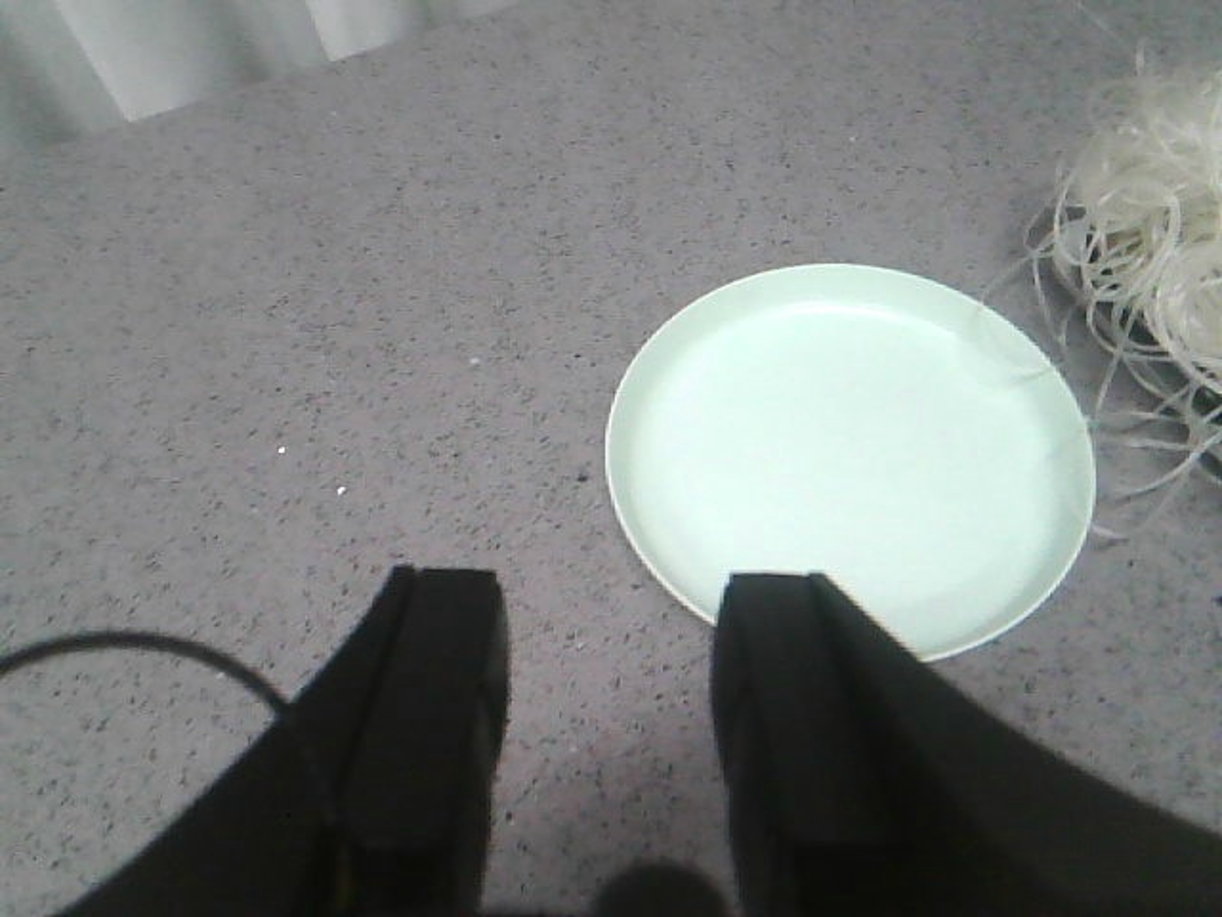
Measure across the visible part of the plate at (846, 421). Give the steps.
Real size: about 18.6 cm
Edges: (611, 413), (1093, 496)
Apparent size = sqrt((1093 - 611)^2 + (496 - 413)^2) = 489 px
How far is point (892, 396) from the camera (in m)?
0.40
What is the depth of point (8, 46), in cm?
55.6
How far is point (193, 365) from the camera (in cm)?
46.0
